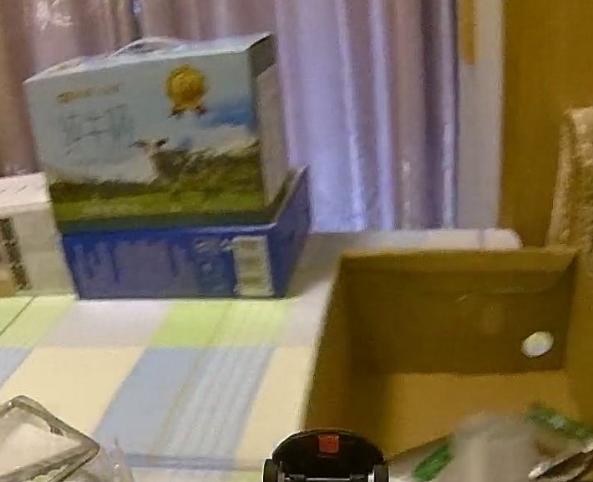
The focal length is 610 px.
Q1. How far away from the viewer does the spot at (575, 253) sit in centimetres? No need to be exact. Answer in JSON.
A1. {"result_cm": 49}

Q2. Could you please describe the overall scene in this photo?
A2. A table covered with a checked cloth in pale green, blue and cream stands in front of closed, shiny purplish curtains. On its left, a light blue carton with a picture of an animal on grass rests on a darker blue box, and an open brown box sits on the right. Some clear and green items are partly visible along the bottom edge, along with a black object that has a red mark.

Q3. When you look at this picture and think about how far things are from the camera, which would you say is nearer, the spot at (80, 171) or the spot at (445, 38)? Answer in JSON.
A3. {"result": "spot at (80, 171)"}

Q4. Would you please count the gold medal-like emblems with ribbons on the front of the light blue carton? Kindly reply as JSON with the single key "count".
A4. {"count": 1}

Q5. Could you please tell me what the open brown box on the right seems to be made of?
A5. It seems to be cardboard.

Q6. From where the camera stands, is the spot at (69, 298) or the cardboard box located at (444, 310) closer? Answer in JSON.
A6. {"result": "cardboard box located at (444, 310)"}

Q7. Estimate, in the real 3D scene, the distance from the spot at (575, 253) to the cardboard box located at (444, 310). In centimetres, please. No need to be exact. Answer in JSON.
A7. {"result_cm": 12}

